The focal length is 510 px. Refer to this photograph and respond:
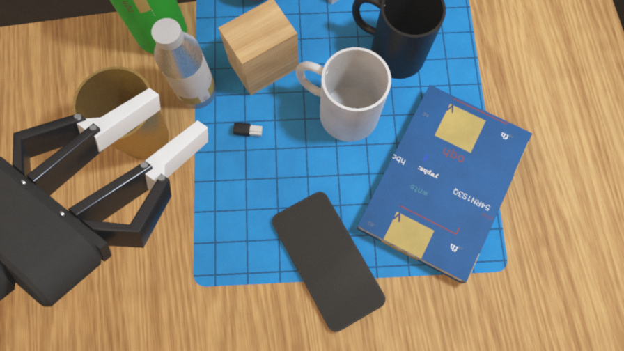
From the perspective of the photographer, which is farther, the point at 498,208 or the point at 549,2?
the point at 549,2

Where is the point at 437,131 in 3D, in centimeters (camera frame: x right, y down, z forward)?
(15.4, -5.4, 62.3)

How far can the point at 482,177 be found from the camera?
608 millimetres

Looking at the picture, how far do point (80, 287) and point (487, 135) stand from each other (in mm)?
522

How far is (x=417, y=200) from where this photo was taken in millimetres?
600

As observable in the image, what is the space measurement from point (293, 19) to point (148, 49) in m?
0.20

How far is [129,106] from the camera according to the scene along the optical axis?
1.171 ft

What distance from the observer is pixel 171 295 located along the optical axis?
23.37 inches

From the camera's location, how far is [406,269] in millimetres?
602

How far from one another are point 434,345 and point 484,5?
1.492ft

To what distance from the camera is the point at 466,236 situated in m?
0.59

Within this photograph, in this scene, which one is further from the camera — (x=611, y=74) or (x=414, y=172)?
(x=611, y=74)

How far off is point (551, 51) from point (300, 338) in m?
0.50

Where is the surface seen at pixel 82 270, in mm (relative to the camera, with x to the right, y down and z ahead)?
(-129, 54, 285)

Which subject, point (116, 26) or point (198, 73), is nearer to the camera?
point (198, 73)

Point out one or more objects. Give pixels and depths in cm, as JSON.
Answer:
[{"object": "mug", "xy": [350, 89], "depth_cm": 65.7}, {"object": "bottle", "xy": [183, 64], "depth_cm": 54.9}, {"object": "phone", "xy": [328, 261], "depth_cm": 59.6}]

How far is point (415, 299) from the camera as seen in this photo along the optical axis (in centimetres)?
59.4

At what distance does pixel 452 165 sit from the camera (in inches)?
24.10
